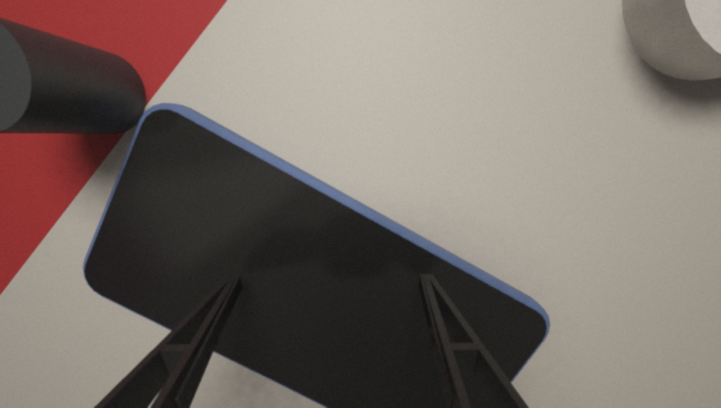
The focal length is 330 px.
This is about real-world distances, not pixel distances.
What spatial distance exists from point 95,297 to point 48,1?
0.10 metres

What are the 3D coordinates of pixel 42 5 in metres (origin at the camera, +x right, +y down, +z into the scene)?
(-0.099, -0.062, 0.102)

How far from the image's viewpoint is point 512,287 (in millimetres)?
112

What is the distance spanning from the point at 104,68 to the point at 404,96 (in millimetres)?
86

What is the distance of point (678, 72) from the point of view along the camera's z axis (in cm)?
9.7

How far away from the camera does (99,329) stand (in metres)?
0.12

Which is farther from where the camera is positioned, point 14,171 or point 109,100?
point 14,171

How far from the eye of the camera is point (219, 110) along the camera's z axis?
0.11m

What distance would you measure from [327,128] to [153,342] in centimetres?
10.5

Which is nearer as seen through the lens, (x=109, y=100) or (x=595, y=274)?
(x=109, y=100)

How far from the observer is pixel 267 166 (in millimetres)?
101

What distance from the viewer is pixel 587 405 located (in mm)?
125

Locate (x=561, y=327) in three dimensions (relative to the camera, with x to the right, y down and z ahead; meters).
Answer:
(0.073, 0.045, 0.119)

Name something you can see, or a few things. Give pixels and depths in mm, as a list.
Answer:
- cylinder (64, 85): 78 mm
- phone (295, 269): 108 mm

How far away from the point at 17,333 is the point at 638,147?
23.2 cm

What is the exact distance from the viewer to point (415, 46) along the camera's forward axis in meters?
0.10

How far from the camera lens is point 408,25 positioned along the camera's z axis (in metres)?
0.10
